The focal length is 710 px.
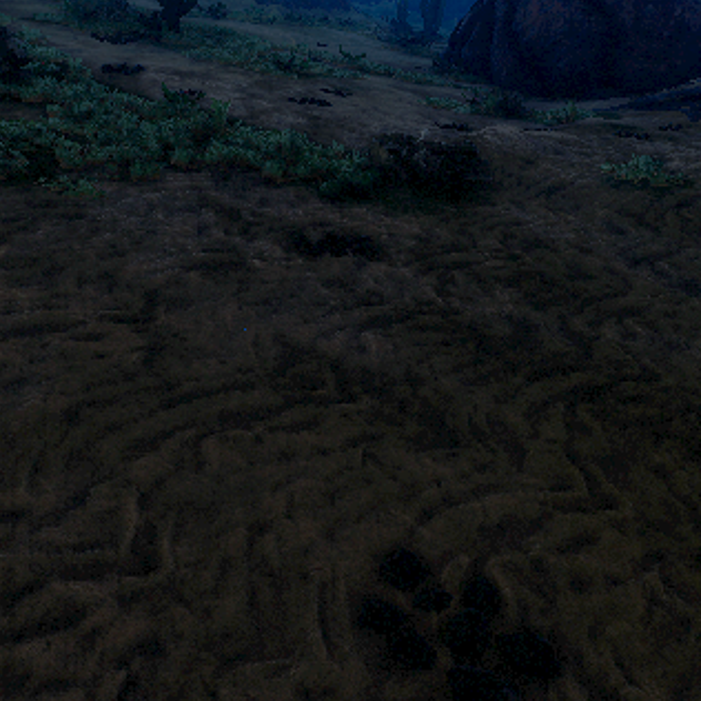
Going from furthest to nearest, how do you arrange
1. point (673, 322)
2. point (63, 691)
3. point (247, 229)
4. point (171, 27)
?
point (171, 27) > point (247, 229) > point (673, 322) > point (63, 691)

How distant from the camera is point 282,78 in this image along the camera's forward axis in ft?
46.4

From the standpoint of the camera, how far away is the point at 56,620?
8.32 ft

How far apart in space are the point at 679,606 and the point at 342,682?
4.38 ft

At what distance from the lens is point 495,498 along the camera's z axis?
316 cm

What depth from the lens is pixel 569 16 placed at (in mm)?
17063

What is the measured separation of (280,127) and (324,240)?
467 centimetres

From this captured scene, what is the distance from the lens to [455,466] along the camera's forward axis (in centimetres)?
337

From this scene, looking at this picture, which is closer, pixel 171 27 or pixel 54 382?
pixel 54 382

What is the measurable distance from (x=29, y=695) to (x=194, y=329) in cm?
237

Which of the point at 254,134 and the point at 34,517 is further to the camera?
the point at 254,134

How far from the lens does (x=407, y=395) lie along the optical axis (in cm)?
389

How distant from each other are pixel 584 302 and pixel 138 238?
3.44m

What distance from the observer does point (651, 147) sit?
983 centimetres

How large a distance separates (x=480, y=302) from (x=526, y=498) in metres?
2.18

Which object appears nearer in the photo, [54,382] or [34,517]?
[34,517]

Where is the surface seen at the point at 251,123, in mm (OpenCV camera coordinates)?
(-1344, -3242, 10003)

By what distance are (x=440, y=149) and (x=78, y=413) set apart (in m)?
6.05

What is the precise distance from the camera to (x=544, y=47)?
704 inches

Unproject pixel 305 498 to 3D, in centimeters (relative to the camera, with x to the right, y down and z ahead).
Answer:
(-17, 61, 313)

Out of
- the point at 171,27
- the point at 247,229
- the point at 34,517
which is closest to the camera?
the point at 34,517

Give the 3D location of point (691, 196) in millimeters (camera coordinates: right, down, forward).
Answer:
(3735, -1698, 7236)

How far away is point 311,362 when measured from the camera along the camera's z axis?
13.5 feet
